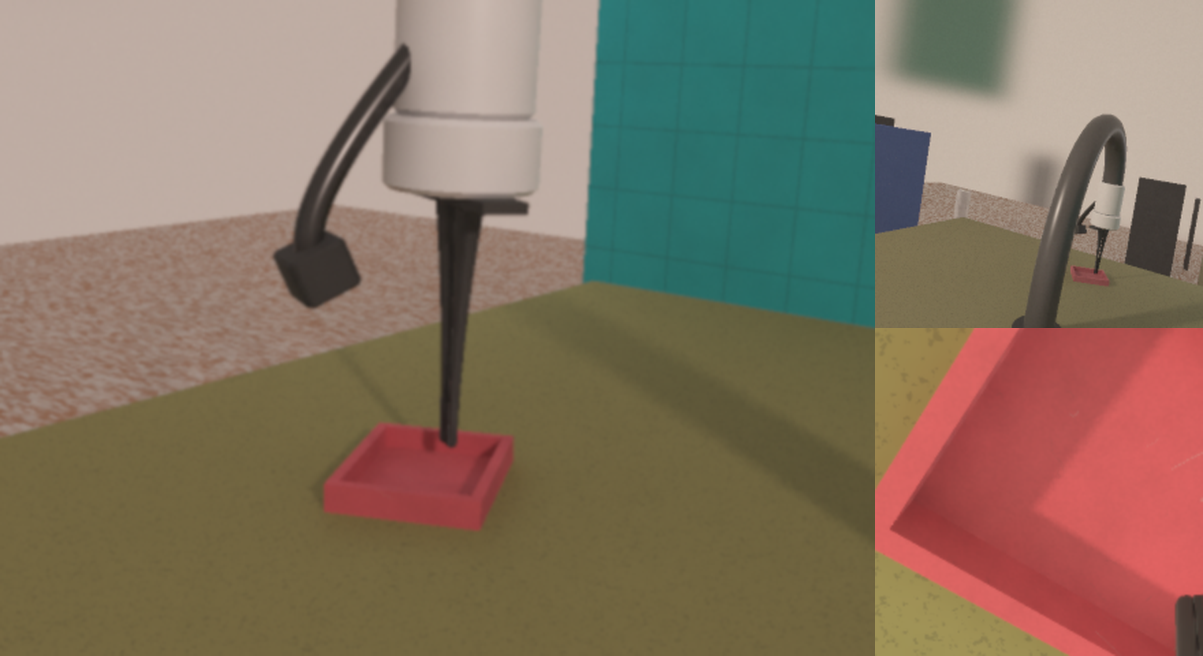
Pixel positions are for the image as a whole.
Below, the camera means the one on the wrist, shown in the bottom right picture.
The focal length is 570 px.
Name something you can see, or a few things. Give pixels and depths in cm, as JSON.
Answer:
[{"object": "tray", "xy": [1162, 466], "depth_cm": 10.6}]

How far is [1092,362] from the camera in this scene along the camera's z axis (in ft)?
0.326

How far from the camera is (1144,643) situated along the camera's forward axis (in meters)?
0.123

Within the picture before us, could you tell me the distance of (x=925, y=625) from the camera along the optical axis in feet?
0.453

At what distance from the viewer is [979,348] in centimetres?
9.1
